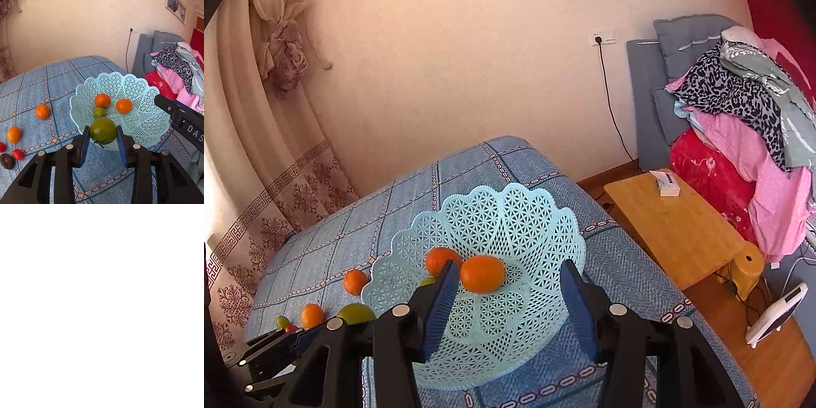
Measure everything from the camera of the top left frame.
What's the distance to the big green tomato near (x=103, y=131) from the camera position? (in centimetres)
~10.6 centimetres
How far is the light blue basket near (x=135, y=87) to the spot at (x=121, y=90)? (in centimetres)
~4.1 centimetres
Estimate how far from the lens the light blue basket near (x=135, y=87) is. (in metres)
~0.262 metres
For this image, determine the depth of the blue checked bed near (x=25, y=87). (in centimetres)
~28.2 centimetres
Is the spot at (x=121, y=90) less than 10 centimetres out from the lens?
no
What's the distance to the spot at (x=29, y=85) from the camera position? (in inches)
~11.6 inches
